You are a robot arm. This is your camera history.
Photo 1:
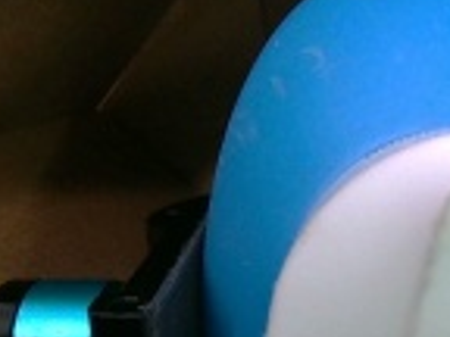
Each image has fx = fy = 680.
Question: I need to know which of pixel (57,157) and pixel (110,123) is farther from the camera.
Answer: Farther: pixel (110,123)

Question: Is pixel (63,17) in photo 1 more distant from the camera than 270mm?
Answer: no

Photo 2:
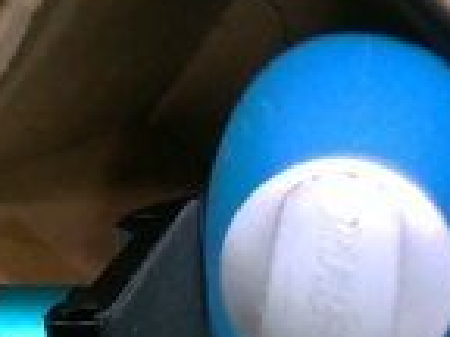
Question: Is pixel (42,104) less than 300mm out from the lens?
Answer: yes

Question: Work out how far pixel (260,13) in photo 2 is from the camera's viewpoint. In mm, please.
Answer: Somewhere near 277mm.

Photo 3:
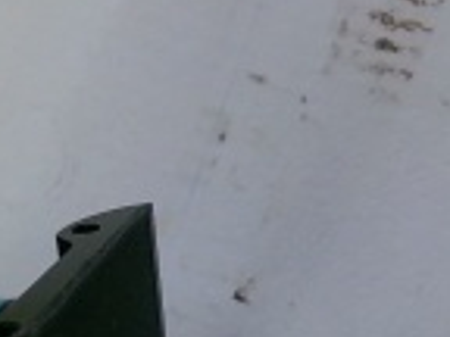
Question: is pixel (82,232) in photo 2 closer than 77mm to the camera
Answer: no

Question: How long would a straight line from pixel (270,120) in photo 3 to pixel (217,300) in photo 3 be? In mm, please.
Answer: Around 89mm, point to point.

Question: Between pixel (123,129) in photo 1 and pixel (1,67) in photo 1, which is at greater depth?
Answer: Pixel (123,129) in photo 1 is further.

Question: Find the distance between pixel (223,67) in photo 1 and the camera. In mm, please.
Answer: Approximately 239mm.

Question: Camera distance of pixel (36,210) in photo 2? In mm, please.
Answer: The depth is 165mm.

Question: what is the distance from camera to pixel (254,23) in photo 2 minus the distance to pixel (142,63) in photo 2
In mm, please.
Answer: 60mm behind.

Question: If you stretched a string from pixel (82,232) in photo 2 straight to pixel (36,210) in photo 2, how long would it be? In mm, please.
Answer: Roughly 13mm in a straight line.

